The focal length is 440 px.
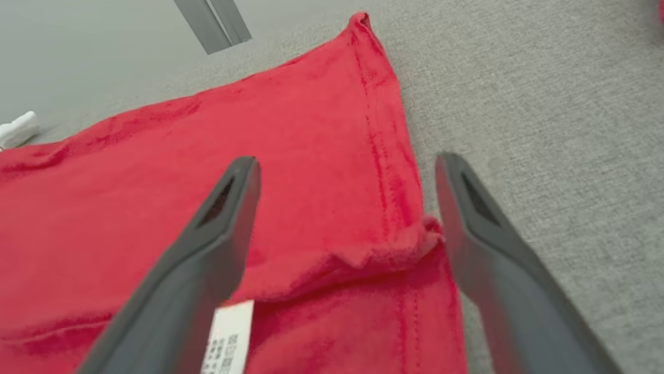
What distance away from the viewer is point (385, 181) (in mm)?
174

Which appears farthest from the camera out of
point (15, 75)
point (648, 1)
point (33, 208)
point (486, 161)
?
point (15, 75)

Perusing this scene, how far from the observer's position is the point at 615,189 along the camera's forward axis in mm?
148

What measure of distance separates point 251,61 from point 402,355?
9.42 inches

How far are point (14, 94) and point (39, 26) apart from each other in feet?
0.462

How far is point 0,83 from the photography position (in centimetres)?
66.5

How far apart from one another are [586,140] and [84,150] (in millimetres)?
275

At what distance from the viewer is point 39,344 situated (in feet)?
0.558

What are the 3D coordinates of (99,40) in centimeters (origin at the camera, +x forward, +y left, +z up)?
(62.8, 34.5, 21.6)

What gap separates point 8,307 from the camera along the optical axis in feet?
0.661

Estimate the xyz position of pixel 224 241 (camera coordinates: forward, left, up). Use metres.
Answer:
(0.084, 0.020, -0.010)

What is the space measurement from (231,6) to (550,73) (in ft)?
1.733

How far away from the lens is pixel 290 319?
13.5 centimetres

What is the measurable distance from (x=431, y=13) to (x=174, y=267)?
9.60 inches

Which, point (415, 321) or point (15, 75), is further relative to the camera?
point (15, 75)

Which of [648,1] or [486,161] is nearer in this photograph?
[486,161]

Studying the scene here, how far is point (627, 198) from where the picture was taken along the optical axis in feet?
0.475

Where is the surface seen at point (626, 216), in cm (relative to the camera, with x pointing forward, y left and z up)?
(14.2, -9.4, -0.9)

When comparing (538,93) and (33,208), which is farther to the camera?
(33,208)

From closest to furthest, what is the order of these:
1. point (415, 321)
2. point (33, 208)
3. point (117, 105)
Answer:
point (415, 321)
point (33, 208)
point (117, 105)

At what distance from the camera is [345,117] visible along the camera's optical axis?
8.35 inches

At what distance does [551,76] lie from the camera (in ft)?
0.628
